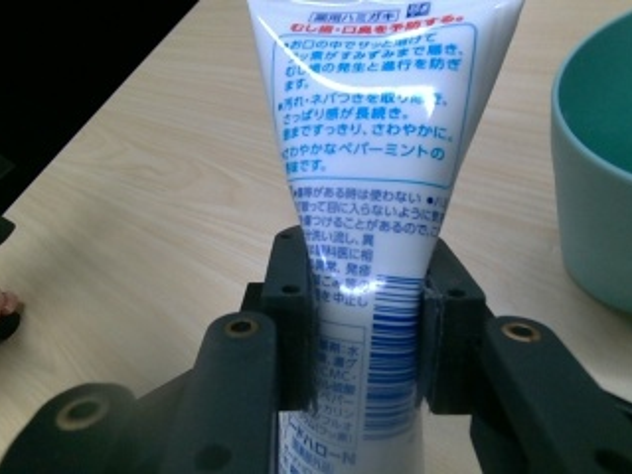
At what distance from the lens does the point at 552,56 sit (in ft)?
0.93

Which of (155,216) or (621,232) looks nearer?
(621,232)

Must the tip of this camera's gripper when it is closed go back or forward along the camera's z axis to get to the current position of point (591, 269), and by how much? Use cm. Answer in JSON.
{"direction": "forward", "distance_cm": 6.4}

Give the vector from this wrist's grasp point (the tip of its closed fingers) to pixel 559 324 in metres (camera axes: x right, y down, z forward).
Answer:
(0.104, 0.034, 0.086)

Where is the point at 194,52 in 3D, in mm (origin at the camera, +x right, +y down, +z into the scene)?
(-140, -213, 494)

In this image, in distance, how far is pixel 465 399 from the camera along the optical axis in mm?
77

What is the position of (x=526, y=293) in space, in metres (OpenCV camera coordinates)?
(0.104, 0.028, 0.211)

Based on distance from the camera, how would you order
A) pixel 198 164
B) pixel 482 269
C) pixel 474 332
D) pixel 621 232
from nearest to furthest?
1. pixel 474 332
2. pixel 621 232
3. pixel 482 269
4. pixel 198 164

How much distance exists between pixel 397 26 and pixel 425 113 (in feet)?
0.05

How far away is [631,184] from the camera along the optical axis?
11.7cm

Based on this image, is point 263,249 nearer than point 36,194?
Yes

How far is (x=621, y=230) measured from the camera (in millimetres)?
136

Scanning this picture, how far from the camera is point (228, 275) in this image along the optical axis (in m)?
0.29

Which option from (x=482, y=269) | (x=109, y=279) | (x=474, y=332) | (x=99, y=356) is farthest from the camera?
(x=109, y=279)

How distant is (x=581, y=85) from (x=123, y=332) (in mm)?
303

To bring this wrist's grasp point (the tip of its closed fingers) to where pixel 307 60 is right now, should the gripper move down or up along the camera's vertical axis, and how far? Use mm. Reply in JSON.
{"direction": "up", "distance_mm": 37}

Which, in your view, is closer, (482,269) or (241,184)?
(482,269)

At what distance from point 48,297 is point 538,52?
0.42m

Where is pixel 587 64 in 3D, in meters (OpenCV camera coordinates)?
(0.098, -0.063, 0.154)

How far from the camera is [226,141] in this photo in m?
0.38

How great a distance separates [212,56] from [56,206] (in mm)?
228

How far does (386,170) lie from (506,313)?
16.9 cm

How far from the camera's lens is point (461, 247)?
9.37 inches

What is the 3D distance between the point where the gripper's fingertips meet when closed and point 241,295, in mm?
180

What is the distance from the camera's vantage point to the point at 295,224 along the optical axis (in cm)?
29.5

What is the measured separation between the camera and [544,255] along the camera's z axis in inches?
8.58

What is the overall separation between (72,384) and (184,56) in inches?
14.69
